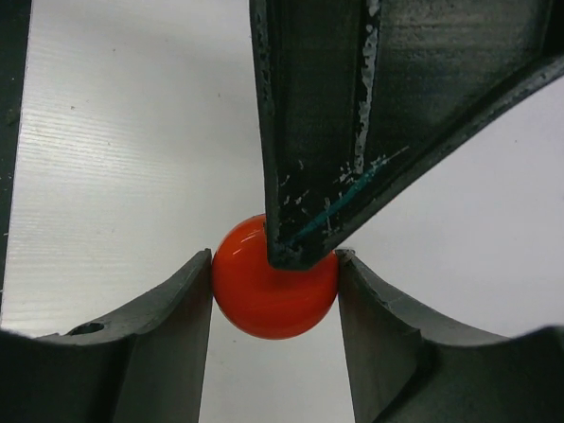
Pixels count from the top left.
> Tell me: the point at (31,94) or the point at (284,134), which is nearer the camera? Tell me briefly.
the point at (284,134)
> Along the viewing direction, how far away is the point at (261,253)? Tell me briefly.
Close to 0.132 metres.
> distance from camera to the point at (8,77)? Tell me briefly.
0.273 metres.
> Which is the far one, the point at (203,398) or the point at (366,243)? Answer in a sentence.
The farther one is the point at (366,243).
